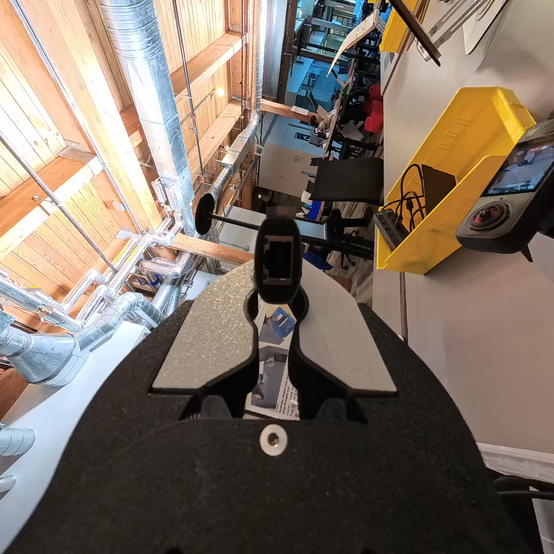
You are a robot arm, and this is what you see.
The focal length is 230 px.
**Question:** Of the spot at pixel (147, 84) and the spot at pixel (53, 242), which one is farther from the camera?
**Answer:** The spot at pixel (53, 242).

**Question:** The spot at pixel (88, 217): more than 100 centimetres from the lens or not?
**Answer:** Yes.

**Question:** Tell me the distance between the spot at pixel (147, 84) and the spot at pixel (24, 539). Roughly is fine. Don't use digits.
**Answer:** Two hundred ninety-three centimetres.

